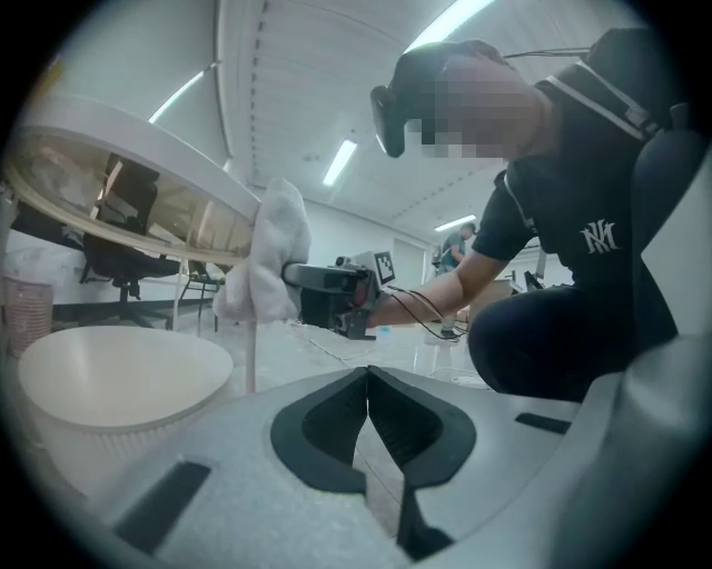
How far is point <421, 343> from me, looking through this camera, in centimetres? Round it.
It's 167cm away.

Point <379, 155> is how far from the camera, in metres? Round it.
I'd say 2.62m.

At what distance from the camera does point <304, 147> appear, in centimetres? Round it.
Roughly 251cm.

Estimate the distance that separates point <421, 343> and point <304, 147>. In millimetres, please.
I'd say 3707mm.

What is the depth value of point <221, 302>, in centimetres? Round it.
About 15cm.

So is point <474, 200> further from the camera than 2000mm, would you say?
yes

